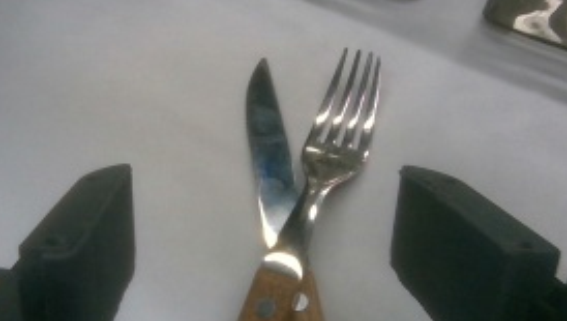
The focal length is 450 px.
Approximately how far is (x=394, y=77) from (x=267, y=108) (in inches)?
2.22

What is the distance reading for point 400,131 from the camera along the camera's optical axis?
0.608 feet

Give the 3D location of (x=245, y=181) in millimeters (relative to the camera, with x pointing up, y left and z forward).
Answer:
(-8, 15, 174)

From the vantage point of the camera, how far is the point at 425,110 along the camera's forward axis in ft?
0.625

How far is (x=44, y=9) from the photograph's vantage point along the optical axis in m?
0.245

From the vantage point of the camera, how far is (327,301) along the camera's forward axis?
0.485 feet

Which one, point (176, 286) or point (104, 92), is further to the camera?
point (104, 92)

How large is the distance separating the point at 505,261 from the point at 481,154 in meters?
0.114

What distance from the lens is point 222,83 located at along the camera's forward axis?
8.05 inches

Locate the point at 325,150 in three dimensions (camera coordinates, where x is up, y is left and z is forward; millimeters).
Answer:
(4, -16, 178)

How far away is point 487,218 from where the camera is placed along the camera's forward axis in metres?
0.081

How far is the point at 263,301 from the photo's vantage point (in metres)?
0.128

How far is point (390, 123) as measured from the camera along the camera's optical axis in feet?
0.616

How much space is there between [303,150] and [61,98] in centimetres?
11.9

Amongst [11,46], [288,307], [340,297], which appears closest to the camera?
[288,307]

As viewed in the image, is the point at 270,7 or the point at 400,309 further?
the point at 270,7

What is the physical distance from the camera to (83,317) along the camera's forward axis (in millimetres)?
66

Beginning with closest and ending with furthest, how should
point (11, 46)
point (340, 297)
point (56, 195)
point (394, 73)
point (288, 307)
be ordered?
1. point (288, 307)
2. point (340, 297)
3. point (56, 195)
4. point (394, 73)
5. point (11, 46)

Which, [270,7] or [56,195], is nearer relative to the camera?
[56,195]

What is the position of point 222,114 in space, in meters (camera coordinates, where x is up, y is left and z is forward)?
(0.020, 0.027, 0.194)

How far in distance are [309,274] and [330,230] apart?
2.3 centimetres

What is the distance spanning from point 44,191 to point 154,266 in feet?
0.200

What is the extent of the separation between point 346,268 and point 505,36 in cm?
13.2
